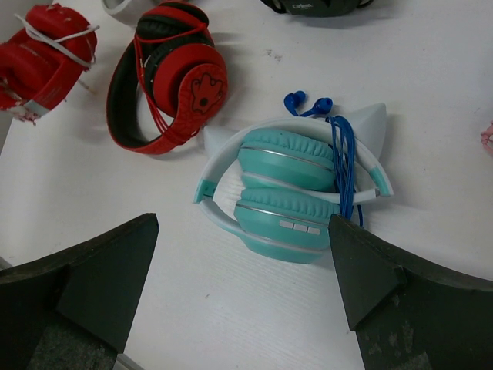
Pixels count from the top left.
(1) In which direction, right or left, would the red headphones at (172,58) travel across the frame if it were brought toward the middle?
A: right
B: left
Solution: A: right
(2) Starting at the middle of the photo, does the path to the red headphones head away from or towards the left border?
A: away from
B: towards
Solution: B: towards
